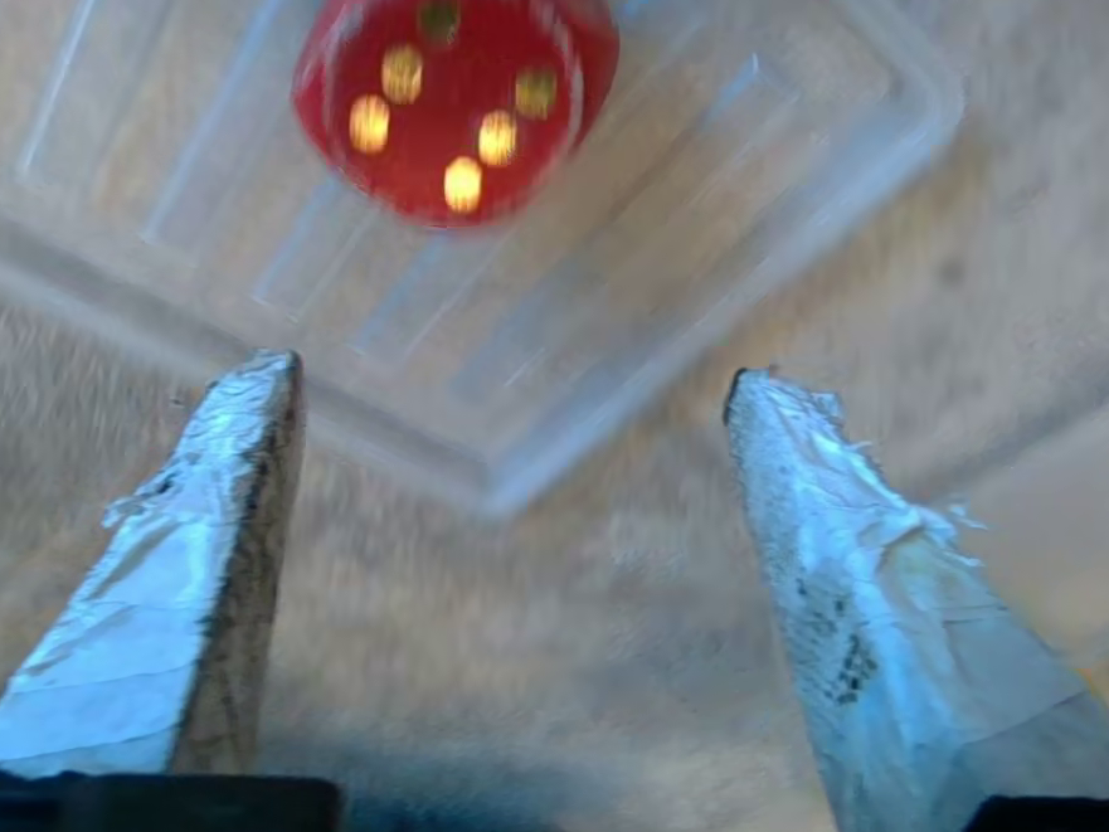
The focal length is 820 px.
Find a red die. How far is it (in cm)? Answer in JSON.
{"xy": [455, 98], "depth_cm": 14.2}
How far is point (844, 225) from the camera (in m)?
0.21
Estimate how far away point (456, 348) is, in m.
0.24
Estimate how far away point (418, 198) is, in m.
0.15
